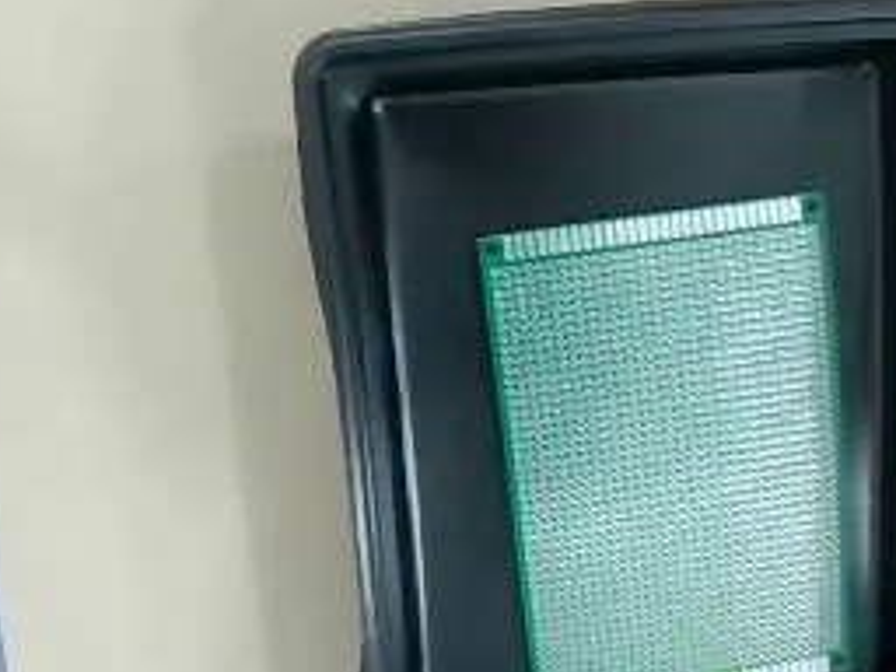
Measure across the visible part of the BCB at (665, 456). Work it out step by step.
True size: about 7.9 cm
Endpoints: (508, 475), (839, 437)
Size in pixels = sqrt((839 - 508)^2 + (475 - 437)^2) = 333 px
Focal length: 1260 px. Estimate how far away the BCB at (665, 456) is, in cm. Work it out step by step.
Distance = focal length * true size / size in pixels = 1260 * 7.9 / 333 = 29.9 cm
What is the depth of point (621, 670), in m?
0.294
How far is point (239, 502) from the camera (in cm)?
29.6
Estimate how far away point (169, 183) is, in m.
0.283
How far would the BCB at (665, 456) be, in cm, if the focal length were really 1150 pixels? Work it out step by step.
Distance = focal length * true size / size in pixels = 1150 * 7.9 / 333 = 27.3 cm
